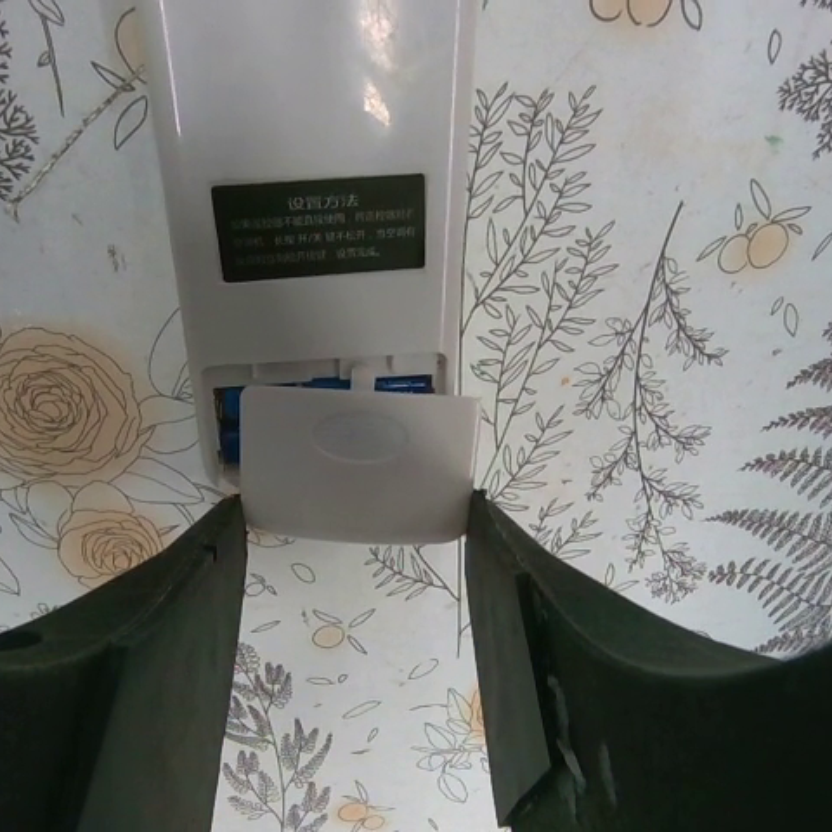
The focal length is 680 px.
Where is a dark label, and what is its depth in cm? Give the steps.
Pixel: (331, 226)
Edge pixels: (218, 234), (423, 222)
Apparent span = sqrt((423 - 218)**2 + (234 - 222)**2) = 205 px
Actual span ~ 3.6 cm
Distance from the camera = focal length * actual span / apparent span = 680 * 3.6 / 205 = 11.9 cm
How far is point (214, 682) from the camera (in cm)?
10.6
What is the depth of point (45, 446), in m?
0.154
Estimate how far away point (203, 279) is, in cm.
12.3
